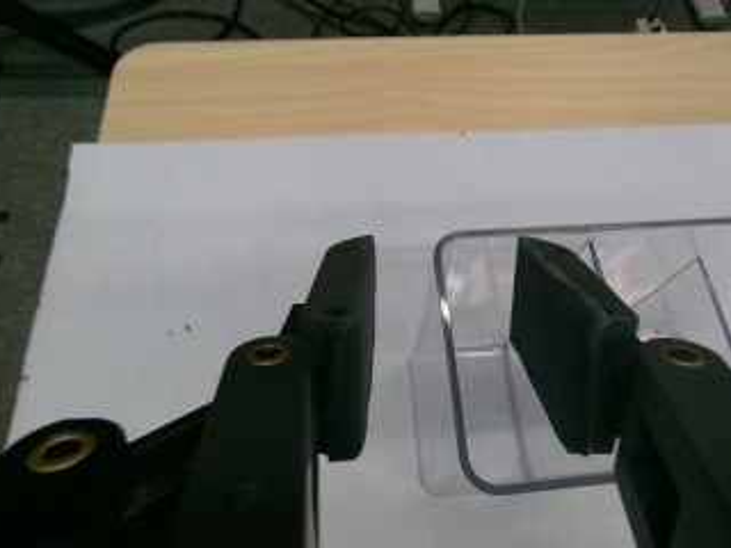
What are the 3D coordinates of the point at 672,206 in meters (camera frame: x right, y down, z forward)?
(0.159, -0.035, 0.242)

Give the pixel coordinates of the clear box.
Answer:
[656,286]

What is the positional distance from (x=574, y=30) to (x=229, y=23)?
0.807 m

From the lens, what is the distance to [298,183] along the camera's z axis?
0.251 m

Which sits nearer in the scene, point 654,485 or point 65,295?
point 654,485

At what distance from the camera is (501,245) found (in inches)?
4.58

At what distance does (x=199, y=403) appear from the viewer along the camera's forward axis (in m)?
0.208

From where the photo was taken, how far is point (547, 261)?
0.096 meters

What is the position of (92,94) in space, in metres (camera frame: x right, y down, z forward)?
(-0.560, -0.371, 1.074)

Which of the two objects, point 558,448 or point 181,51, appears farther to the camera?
point 181,51

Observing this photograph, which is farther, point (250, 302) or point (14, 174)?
point (14, 174)

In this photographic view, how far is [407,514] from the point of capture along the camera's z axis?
0.619ft

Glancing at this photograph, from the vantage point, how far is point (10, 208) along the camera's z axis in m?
0.968

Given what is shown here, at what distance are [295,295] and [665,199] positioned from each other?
194 millimetres

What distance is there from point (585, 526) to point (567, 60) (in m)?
0.274

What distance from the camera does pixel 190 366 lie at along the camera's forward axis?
214 millimetres

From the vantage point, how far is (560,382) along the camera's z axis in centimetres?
9.1

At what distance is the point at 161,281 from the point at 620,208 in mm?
224
